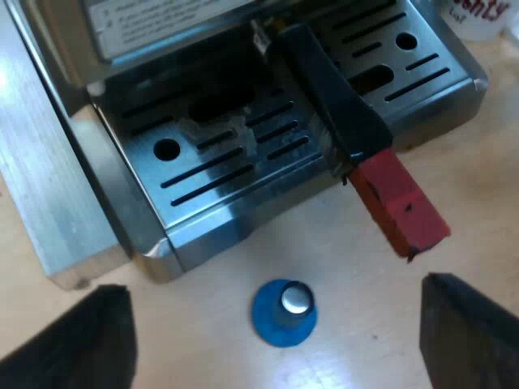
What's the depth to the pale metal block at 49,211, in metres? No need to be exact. 0.34
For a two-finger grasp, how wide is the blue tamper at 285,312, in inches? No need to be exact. 2
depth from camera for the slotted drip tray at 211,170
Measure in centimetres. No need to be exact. 36
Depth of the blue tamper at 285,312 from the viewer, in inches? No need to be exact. 12
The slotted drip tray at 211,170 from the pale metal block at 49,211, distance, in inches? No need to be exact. 5
